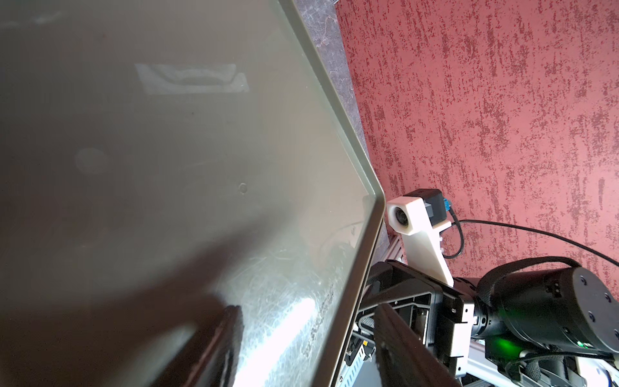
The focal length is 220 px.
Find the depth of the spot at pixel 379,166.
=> around 73.5 cm
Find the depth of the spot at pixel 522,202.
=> around 53.9 cm
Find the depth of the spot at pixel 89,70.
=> around 6.6 cm
